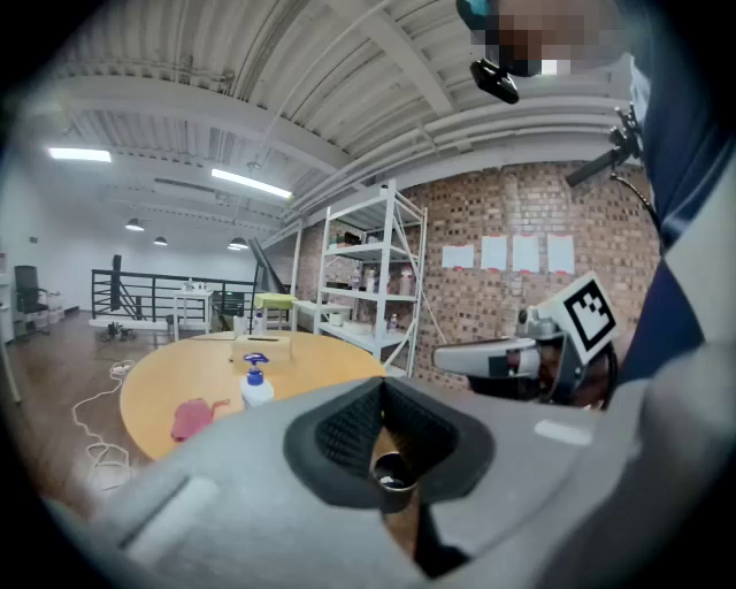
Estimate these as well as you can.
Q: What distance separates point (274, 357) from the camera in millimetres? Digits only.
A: 626
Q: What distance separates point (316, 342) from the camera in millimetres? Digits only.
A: 1005
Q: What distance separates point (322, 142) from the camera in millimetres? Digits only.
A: 1676
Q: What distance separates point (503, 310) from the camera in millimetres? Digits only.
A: 1180
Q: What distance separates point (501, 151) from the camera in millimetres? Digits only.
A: 1079
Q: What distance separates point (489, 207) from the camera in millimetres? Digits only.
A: 1244
